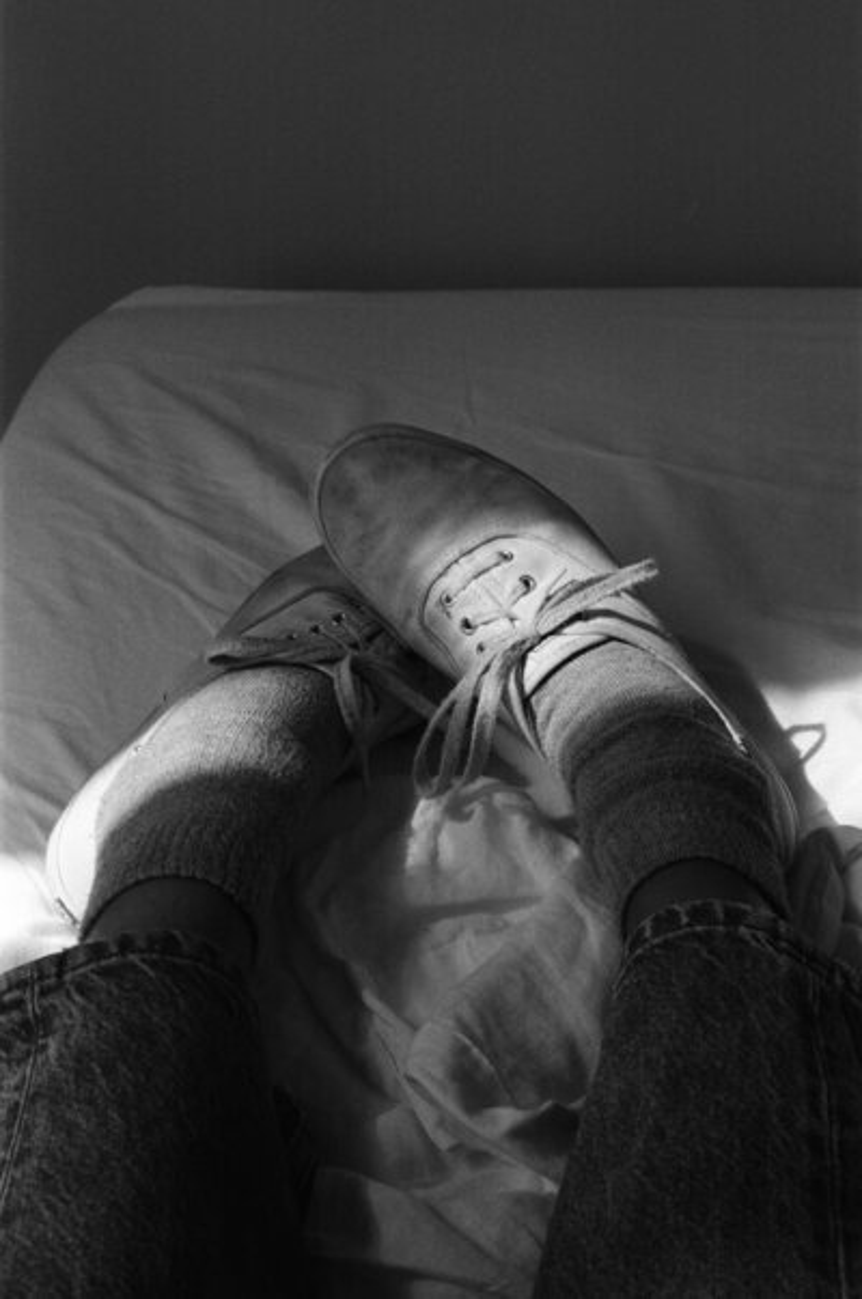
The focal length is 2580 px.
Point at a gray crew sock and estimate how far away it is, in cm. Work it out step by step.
Position in the image: (654, 776)
Endpoints: (561, 668), (785, 914)
Size in pixels = sqrt((785 - 561)^2 + (914 - 668)^2) = 333 px
True size: about 11.5 cm
Distance from the camera = focal length * true size / size in pixels = 2580 * 11.5 / 333 = 89.1 cm
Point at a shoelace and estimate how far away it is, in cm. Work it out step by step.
Position in the image: (505, 660)
Endpoints: (414, 763), (656, 574)
Size in pixels = sqrt((656 - 414)^2 + (763 - 574)^2) = 307 px
True size: about 11.6 cm
Distance from the camera = focal length * true size / size in pixels = 2580 * 11.6 / 307 = 97.5 cm
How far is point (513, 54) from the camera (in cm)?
132.8
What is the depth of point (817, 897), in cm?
88.4
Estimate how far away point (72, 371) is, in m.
1.22
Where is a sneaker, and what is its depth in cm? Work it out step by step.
Position in the image: (488, 589)
Endpoints: (328, 455), (789, 843)
Size in pixels = sqrt((789 - 328)^2 + (843 - 455)^2) = 603 px
True size: about 24.4 cm
Distance from the camera = focal length * true size / size in pixels = 2580 * 24.4 / 603 = 104.4 cm
